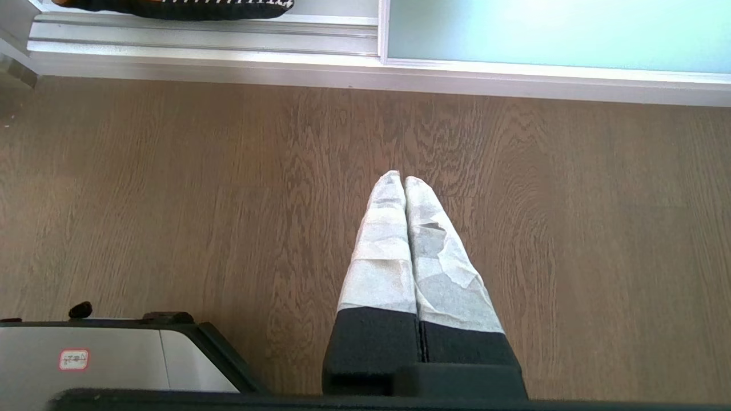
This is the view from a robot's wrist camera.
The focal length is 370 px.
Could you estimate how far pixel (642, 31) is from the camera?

0.593 m

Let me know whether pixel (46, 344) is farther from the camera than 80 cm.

no

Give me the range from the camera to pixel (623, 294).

0.687 m

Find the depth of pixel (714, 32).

0.593 m

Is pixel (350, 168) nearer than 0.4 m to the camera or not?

no

